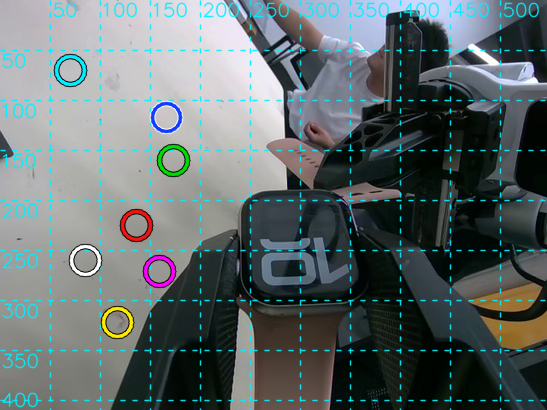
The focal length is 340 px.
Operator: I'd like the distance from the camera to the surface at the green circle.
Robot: Relative to the camera, the surface at the green circle sits at a depth of 225 mm.
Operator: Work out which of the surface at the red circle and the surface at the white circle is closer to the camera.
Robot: Weighing the surface at the red circle against the surface at the white circle for camera distance, the nearer is the surface at the white circle.
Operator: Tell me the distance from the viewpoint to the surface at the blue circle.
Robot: The scene depth at the surface at the blue circle is 241 mm.
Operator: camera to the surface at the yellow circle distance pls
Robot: The surface at the yellow circle sits 138 mm from the camera.
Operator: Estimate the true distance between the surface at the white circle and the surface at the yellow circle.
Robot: The 3D distance between the surface at the white circle and the surface at the yellow circle comes to 29 mm.
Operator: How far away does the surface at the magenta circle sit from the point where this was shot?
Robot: Looking through the camera, the surface at the magenta circle is about 170 mm away.
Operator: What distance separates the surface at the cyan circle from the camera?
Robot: The surface at the cyan circle has a depth from the camera of 181 mm.
